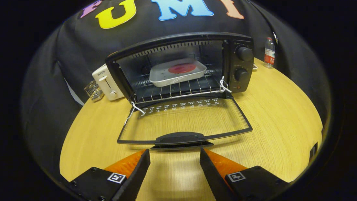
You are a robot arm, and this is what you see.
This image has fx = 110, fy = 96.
How far is the door handle seen at x=180, y=138 from me, looking through this camera? [metres] Digits only. 0.157
In this image, is the spot at x=262, y=92 over 0.6 metres away from the camera? Reply YES or NO. NO
Checking: how far is the spot at x=153, y=132 from my camera right now? [metres] Digits only. 0.229
The spot at x=207, y=88 and the spot at x=155, y=50: which is further from the camera? spot at x=207, y=88
What's the distance from my viewpoint to the spot at x=218, y=120? [metres] Digits only. 0.224
How far apart, point to point, are the spot at x=232, y=137 and the door handle seen at x=180, y=138? [metres] Digits only. 0.112
Checking: how far is the spot at x=117, y=63 from my camera right now? [metres] Digits only. 0.188
